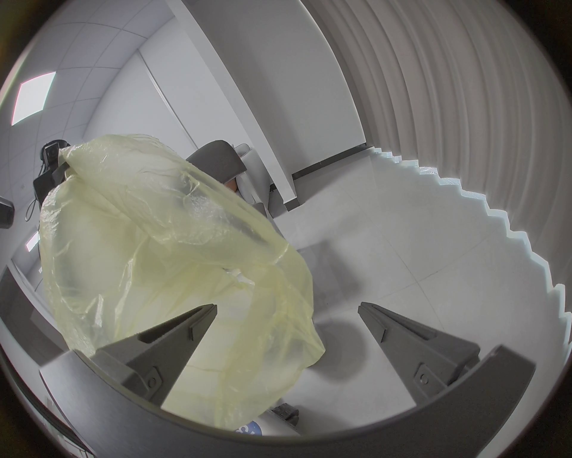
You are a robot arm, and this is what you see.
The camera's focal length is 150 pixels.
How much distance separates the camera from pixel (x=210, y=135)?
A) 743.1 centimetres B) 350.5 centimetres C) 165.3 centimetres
C)
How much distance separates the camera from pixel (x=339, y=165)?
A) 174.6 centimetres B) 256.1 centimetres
A)
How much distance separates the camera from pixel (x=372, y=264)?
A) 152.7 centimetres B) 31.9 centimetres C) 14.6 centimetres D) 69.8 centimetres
D)
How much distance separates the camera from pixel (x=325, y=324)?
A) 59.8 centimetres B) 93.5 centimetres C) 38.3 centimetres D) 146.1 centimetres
A)
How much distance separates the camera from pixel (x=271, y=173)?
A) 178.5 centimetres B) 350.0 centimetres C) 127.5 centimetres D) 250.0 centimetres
C)
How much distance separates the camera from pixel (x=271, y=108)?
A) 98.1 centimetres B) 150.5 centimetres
B)
